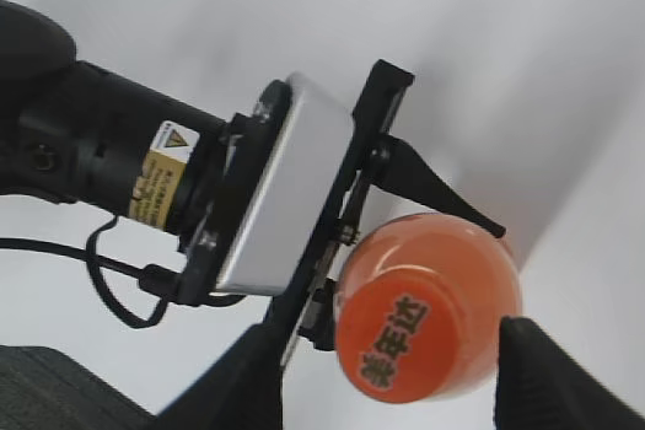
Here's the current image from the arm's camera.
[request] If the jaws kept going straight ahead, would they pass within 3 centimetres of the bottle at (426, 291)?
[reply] yes
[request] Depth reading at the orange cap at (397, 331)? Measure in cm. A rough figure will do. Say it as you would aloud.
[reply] thirteen centimetres
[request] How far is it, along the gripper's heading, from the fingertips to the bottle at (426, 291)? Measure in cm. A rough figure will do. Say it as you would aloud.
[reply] two centimetres
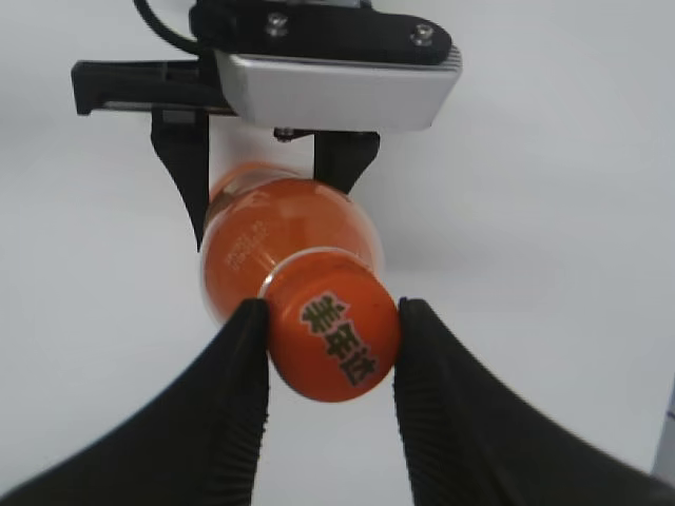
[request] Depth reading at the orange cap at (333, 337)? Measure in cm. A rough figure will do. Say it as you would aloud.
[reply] eleven centimetres
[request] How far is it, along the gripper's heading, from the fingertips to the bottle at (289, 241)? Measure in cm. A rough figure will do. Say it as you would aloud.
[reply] three centimetres
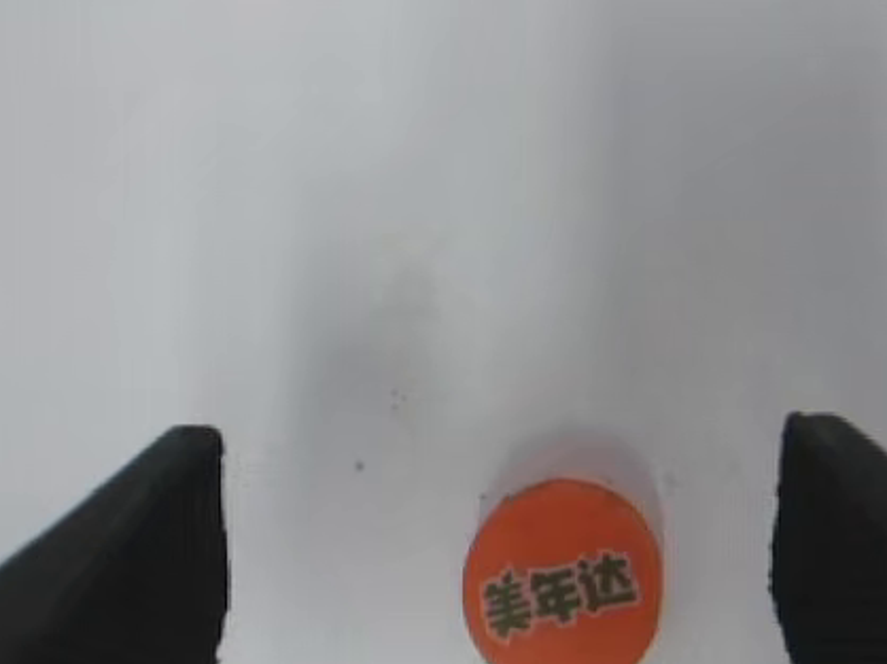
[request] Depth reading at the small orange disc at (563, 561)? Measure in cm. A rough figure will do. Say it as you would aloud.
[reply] fifteen centimetres
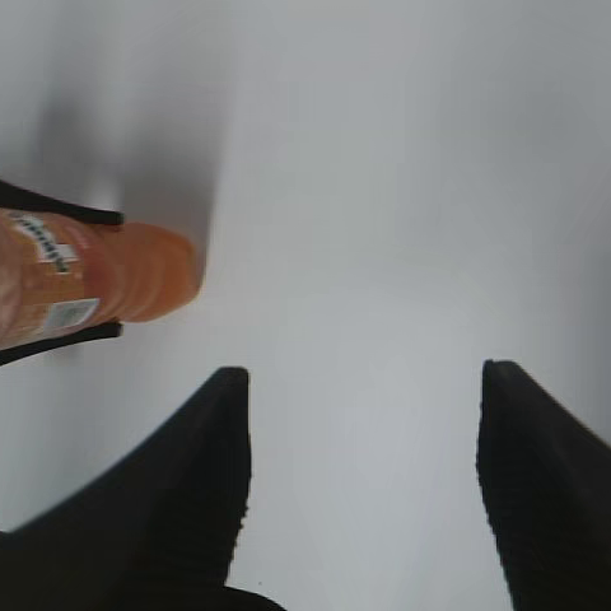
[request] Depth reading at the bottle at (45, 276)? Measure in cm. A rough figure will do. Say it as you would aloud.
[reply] twenty-five centimetres
